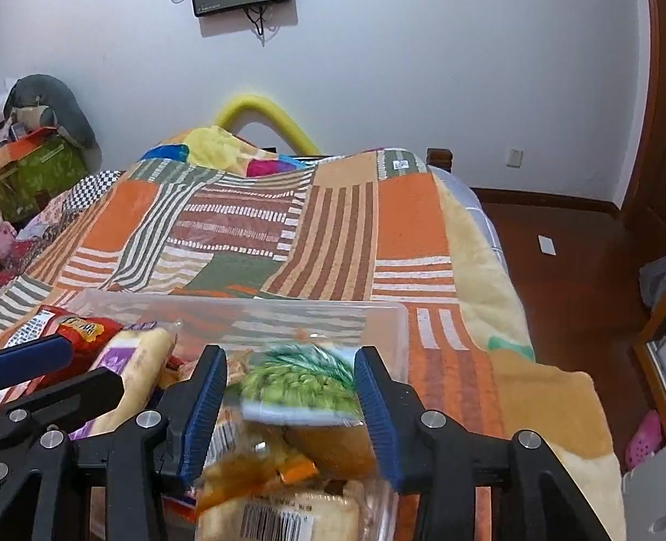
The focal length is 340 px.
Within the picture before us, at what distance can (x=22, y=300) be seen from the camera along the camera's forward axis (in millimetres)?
389

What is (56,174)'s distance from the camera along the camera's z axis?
1.146m

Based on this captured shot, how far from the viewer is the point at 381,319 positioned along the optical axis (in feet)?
0.584

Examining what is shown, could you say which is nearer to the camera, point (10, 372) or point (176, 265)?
point (10, 372)

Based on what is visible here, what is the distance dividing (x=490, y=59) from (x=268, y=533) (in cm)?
160.5

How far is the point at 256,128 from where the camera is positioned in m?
1.363

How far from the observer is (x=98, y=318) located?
171 millimetres

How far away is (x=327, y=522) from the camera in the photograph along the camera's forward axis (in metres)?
0.110

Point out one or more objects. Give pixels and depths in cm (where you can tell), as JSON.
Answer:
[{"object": "green pea bag", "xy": [298, 382], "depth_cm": 12.7}, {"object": "barcode-labelled bread pack", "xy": [282, 539], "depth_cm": 10.5}, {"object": "clear plastic bin", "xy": [385, 314]}, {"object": "patchwork quilt", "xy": [276, 235], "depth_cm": 48.7}]

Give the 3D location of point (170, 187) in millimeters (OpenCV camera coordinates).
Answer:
(-309, -162, 580)

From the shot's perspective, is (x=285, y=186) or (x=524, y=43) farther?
(x=524, y=43)

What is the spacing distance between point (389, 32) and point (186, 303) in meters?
1.356

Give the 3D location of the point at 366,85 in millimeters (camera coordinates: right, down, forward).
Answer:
(159, -762, 1242)

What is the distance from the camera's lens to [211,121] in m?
1.326

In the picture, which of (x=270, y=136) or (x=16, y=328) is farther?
(x=270, y=136)

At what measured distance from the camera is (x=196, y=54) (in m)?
1.117

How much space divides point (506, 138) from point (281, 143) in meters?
1.064

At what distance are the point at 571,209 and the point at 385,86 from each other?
1232mm
